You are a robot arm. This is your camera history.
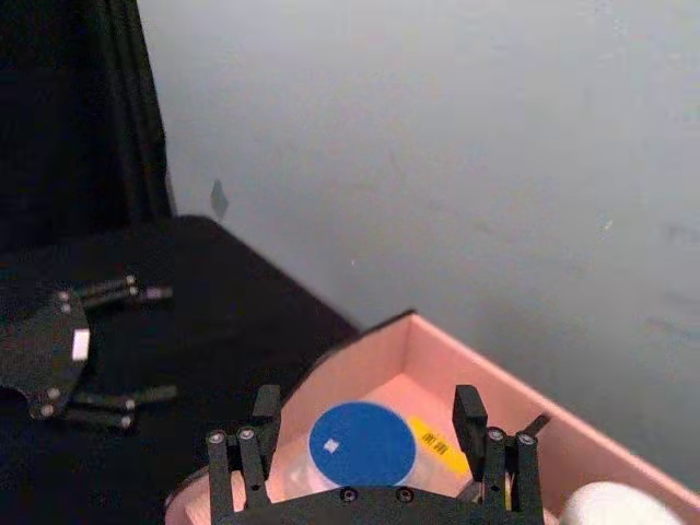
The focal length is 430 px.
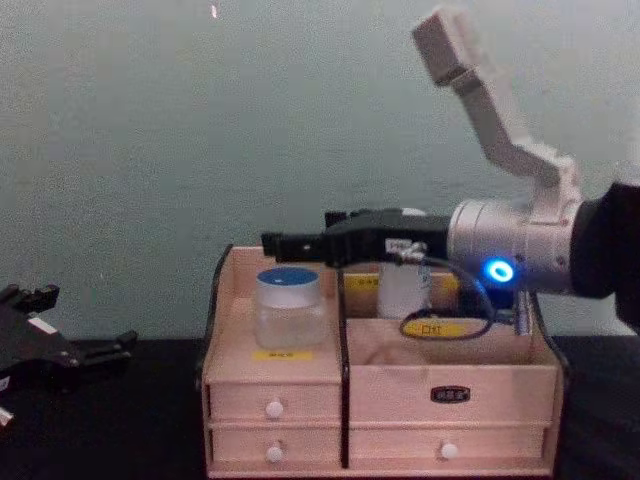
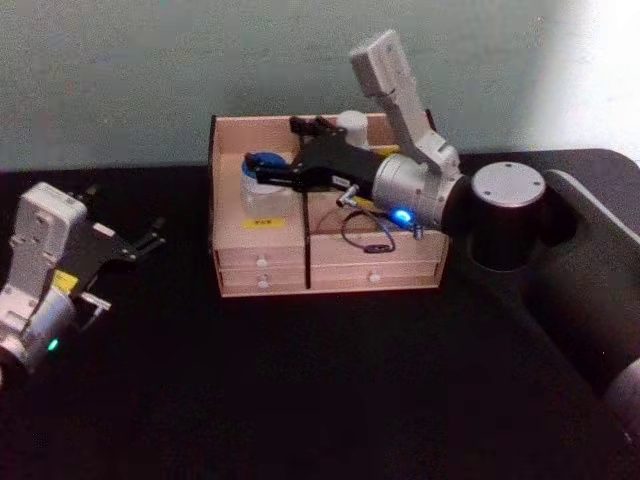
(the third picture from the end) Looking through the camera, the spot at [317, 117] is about 0.46 m away.
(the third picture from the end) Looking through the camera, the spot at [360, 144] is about 0.43 m away.
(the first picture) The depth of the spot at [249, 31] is 0.51 m.
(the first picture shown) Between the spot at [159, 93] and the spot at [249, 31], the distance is 0.36 m.
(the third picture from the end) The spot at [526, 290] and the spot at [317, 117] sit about 0.28 m from each other.
